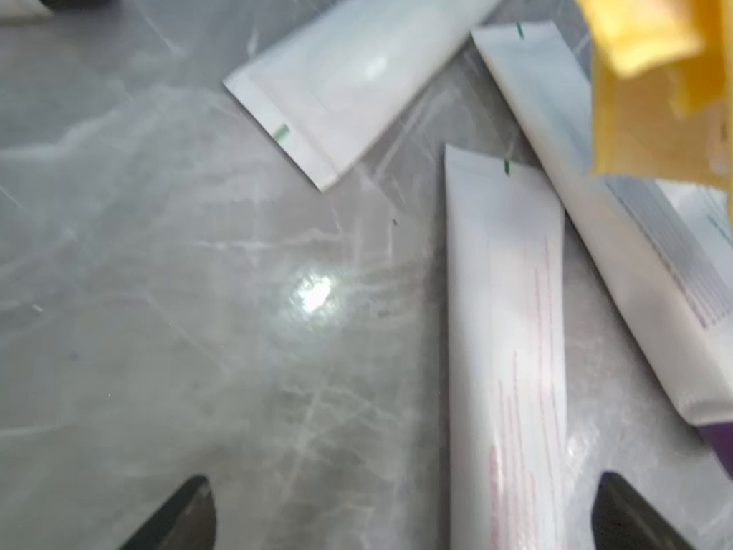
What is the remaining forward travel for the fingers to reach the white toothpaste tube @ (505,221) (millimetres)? Still 90 millimetres.
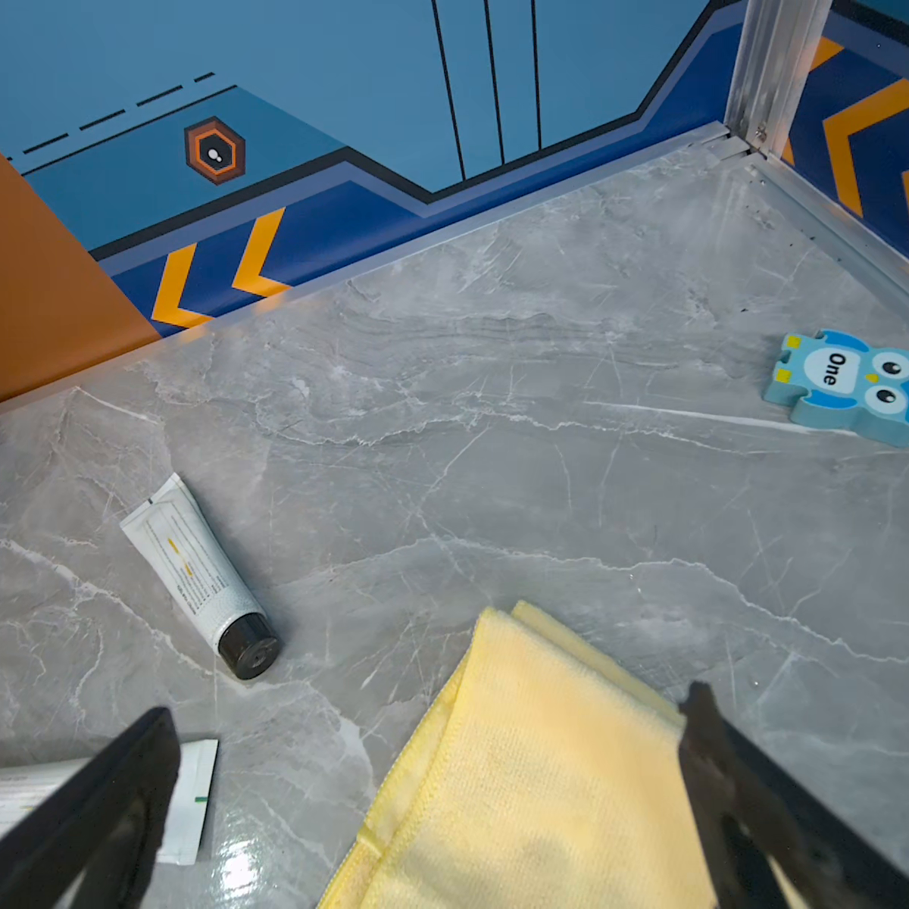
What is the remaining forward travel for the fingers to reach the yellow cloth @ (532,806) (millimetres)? Still 69 millimetres.
